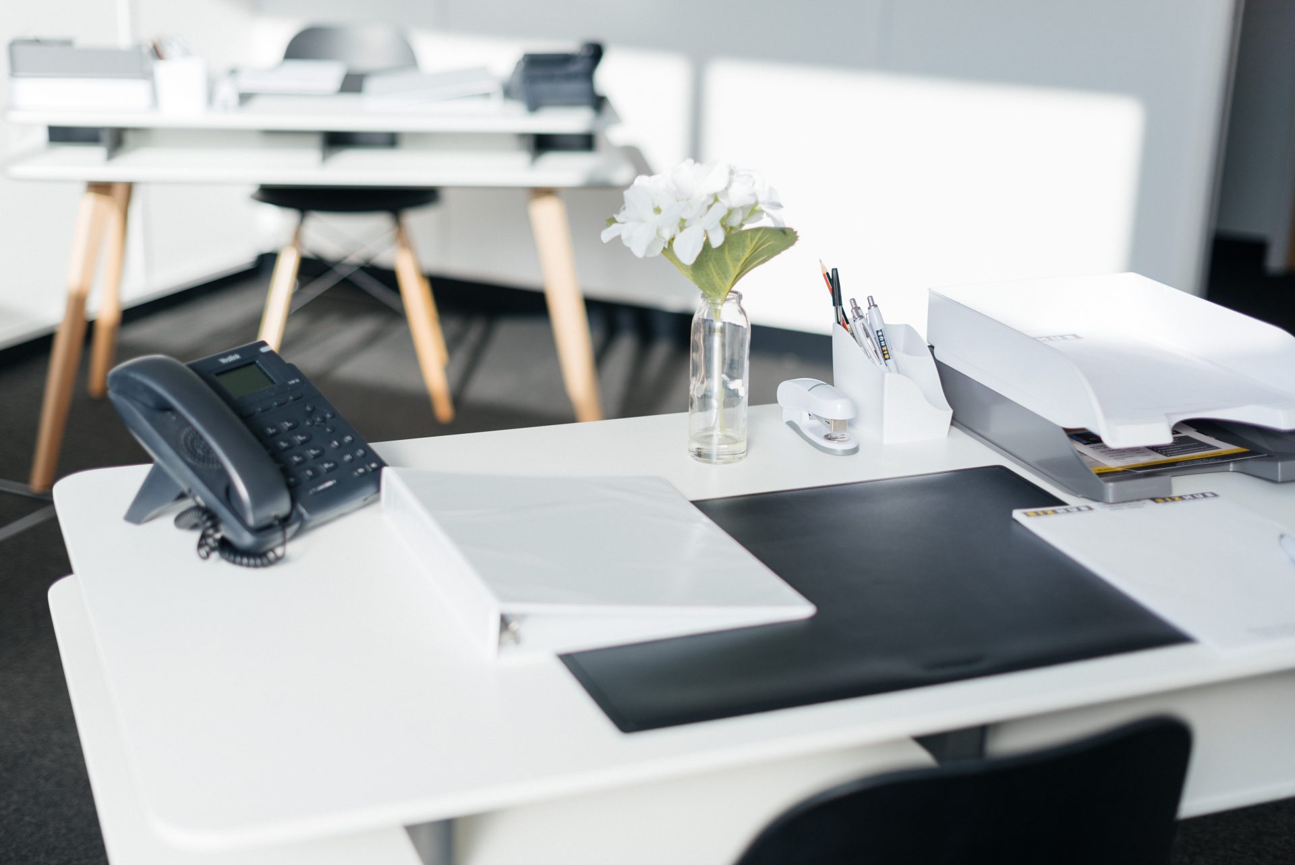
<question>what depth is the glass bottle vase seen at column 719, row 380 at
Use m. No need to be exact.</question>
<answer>roughly 1.58 m</answer>
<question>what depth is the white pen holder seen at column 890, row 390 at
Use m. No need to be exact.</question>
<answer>roughly 1.63 m</answer>
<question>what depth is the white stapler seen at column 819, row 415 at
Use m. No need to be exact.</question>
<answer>roughly 1.62 m</answer>
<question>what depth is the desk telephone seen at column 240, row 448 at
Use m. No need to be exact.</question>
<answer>roughly 1.41 m</answer>
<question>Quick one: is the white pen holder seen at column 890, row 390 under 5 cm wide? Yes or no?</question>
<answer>no</answer>
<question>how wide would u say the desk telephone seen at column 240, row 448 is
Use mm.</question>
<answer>roughly 206 mm</answer>
